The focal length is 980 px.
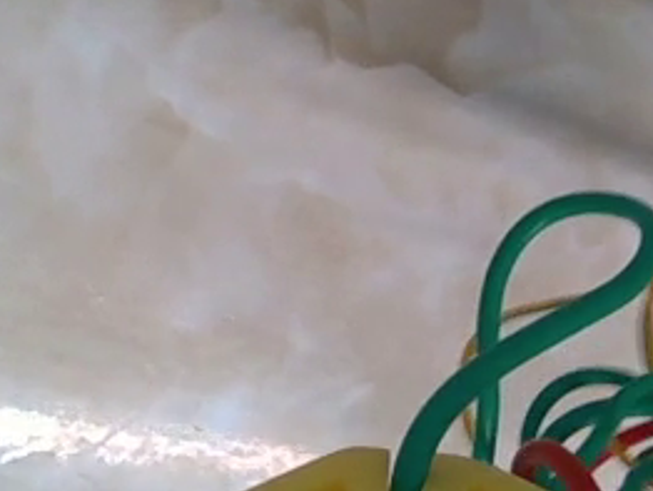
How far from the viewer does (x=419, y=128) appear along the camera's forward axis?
0.220 metres

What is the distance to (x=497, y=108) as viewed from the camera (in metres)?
0.225

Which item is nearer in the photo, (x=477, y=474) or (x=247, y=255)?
(x=477, y=474)

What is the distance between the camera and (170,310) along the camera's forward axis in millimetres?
213

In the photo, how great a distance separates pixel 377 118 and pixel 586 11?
5.8 centimetres

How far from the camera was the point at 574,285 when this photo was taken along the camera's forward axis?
25.0cm

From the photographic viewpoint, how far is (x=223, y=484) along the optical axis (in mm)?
231

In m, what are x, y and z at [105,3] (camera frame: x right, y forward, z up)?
(-0.042, 0.187, 0.046)

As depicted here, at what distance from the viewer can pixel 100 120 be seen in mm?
194

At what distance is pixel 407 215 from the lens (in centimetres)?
22.6

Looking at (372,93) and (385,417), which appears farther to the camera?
(385,417)

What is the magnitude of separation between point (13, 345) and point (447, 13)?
0.375 ft

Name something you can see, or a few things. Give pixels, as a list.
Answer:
- looping green cable (569, 262)

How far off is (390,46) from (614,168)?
7.1cm

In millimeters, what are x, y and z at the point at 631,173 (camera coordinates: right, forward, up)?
(78, 246, 18)

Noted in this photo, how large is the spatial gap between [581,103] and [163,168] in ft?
0.335

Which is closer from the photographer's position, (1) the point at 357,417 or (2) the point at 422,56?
(2) the point at 422,56

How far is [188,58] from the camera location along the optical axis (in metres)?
0.196
